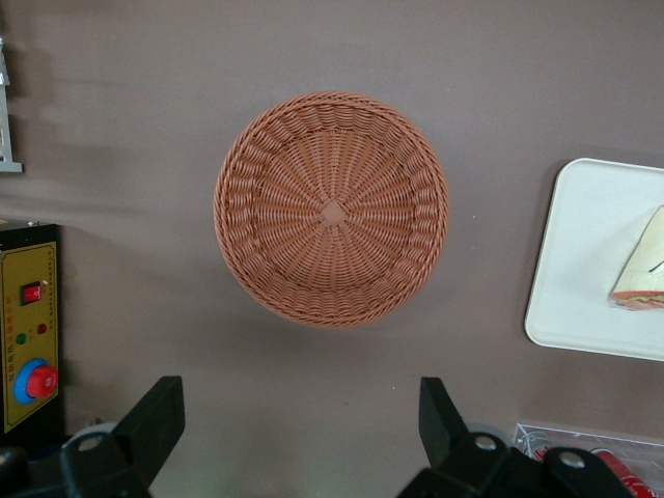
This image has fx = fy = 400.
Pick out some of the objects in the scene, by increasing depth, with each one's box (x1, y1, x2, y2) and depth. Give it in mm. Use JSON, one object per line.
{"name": "yellow black control box", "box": [0, 219, 64, 450], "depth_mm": 518}
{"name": "round wicker basket", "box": [214, 91, 448, 328], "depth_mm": 543}
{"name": "white rectangular tray", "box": [525, 159, 664, 361], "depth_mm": 549}

